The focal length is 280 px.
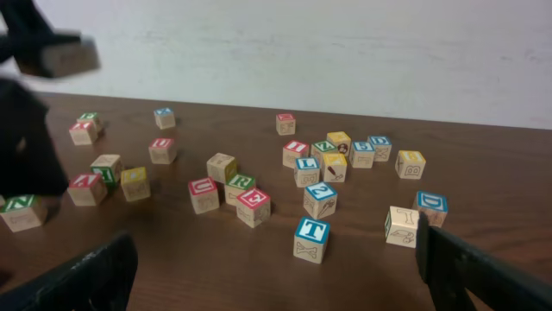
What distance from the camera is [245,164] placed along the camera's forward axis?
440 millimetres

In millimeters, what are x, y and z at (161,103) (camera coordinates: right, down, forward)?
(-264, -121, 661)

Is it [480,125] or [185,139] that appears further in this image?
[480,125]

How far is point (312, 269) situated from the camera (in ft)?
0.92

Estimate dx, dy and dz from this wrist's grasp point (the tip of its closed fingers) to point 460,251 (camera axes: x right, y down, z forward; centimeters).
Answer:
(5.2, -0.8, -1.8)

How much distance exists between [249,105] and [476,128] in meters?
0.47

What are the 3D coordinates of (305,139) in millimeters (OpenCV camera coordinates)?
(59, -27, 509)

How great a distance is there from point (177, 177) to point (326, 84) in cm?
35.5

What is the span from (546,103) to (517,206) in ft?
1.00

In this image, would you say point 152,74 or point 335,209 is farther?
point 152,74

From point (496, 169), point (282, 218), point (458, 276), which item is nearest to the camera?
point (458, 276)

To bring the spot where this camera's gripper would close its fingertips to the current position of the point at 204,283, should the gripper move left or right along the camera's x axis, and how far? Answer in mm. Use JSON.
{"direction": "left", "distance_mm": 65}

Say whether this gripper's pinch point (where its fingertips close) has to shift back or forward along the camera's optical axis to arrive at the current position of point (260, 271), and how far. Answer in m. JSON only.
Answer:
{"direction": "forward", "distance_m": 0.184}

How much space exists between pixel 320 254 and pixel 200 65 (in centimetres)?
49.1

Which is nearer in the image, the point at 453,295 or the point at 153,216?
the point at 453,295

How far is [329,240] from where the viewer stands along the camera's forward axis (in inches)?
12.27

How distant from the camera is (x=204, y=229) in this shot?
32.6 centimetres

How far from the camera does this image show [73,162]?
1.452ft

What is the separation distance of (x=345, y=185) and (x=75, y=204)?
14.12 inches

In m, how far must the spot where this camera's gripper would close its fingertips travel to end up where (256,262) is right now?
0.21

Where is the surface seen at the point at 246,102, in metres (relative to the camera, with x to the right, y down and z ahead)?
(-0.061, -0.118, 0.637)

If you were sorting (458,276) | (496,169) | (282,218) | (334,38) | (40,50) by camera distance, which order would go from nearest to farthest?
(458,276), (40,50), (282,218), (496,169), (334,38)

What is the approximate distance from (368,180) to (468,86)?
0.32 meters

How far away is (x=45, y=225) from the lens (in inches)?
12.89

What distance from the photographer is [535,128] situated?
550 millimetres

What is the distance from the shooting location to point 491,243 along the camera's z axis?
310mm

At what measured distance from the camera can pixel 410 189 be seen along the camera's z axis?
1.274 feet
